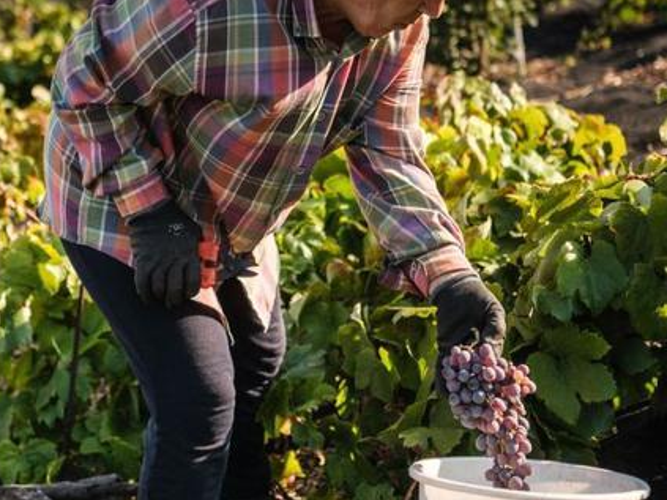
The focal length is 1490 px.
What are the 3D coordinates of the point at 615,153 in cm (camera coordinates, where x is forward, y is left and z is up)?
(388, -73, 25)

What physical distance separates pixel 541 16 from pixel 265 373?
8.71 m

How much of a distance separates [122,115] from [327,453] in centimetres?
126

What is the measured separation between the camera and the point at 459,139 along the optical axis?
3.57 meters

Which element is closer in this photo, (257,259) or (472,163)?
(257,259)

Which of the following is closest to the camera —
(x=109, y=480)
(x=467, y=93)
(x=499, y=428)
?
(x=499, y=428)

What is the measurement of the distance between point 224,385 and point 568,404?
0.63m

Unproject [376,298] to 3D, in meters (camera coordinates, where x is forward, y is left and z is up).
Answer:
(3.31, -0.09, -0.11)

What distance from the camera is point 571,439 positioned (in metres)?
2.86

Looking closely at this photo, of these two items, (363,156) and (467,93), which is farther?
(467,93)

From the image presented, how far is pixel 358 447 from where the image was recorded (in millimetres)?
3204

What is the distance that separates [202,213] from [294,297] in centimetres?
78

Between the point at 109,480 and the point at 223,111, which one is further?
the point at 109,480

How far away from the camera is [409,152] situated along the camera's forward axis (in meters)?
2.71

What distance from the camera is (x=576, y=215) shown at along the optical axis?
9.65 ft

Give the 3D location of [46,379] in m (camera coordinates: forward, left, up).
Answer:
(3.68, 0.71, -0.32)

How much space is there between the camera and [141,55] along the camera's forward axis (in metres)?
2.39

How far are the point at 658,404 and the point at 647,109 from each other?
171 inches

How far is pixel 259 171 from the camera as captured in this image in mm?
2583

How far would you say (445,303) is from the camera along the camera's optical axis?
8.22 ft

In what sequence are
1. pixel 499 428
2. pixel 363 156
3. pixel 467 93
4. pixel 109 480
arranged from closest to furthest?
pixel 499 428
pixel 363 156
pixel 109 480
pixel 467 93

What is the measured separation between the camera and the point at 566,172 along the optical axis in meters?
3.92

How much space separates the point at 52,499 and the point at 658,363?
1328mm
